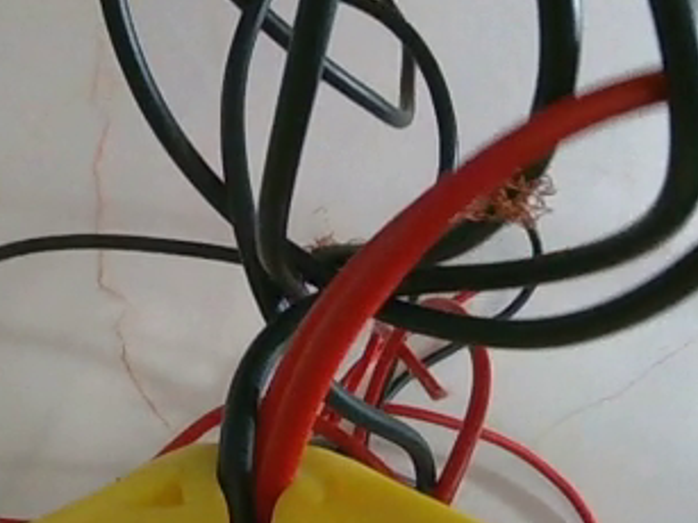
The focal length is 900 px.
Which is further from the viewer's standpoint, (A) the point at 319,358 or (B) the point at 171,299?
(B) the point at 171,299

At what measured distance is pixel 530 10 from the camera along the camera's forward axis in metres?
0.36

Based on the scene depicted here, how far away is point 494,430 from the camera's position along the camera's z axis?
0.28 meters

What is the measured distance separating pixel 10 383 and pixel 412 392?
0.12 meters

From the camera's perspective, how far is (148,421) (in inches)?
10.21

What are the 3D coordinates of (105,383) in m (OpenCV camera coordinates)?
(-0.072, 0.036, 0.262)

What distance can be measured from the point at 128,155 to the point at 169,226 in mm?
31

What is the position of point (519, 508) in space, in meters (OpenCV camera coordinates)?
(0.047, 0.069, 0.269)

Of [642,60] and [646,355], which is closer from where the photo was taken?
[646,355]

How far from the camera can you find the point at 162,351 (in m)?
0.27

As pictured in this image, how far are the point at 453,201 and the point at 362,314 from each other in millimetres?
12

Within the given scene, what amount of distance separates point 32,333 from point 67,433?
1.29 inches

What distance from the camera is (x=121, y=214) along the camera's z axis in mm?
287

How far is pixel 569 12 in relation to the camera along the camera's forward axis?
0.08 meters

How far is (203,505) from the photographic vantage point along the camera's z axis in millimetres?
79

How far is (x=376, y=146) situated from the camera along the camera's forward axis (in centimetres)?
31.5

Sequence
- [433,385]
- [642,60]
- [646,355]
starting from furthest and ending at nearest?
[642,60]
[646,355]
[433,385]

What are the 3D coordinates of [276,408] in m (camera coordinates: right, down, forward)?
(-0.007, 0.013, 0.081)

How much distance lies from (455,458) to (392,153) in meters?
0.11

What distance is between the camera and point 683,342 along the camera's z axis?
30.2 cm

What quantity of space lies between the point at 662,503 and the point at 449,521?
21.9cm

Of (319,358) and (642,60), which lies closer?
(319,358)

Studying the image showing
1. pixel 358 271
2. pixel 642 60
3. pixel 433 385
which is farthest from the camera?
pixel 642 60
